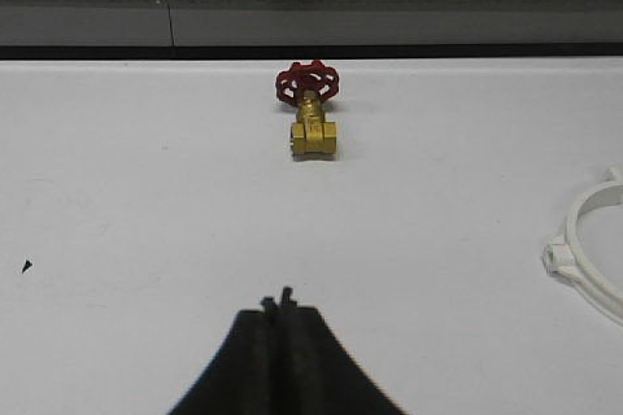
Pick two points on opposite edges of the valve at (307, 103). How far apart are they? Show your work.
Real span: about 7.1 cm
Endpoints: (307, 64), (307, 153)
Span in pixels = 153 - 64 = 89 px
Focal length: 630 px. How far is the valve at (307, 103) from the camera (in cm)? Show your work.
Depth = focal length * real span / span in pixels = 630 * 7.1 / 89 = 50.3 cm
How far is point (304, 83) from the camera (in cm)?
50.4
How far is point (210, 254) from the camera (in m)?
0.42
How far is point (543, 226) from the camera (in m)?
0.45
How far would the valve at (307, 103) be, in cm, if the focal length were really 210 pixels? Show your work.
Depth = focal length * real span / span in pixels = 210 * 7.1 / 89 = 16.8 cm
